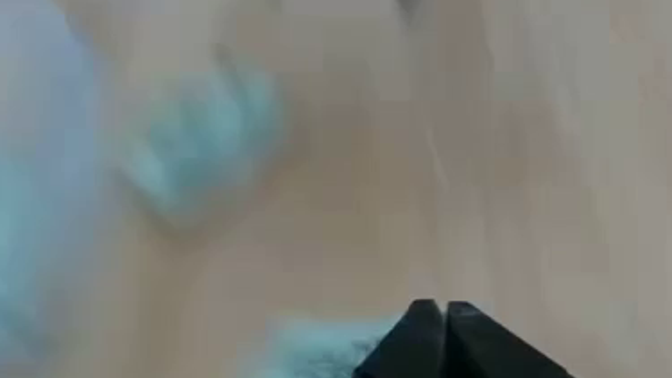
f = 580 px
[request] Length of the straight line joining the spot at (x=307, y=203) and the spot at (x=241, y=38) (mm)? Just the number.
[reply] 88
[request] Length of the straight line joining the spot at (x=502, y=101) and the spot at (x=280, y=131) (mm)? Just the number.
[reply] 77
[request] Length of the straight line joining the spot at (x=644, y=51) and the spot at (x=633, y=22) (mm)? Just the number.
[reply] 21
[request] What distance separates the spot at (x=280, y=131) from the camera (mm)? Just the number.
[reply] 188
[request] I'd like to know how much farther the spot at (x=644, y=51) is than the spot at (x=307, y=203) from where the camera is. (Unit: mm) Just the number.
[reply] 52
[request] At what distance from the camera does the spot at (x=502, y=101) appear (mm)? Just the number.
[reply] 199
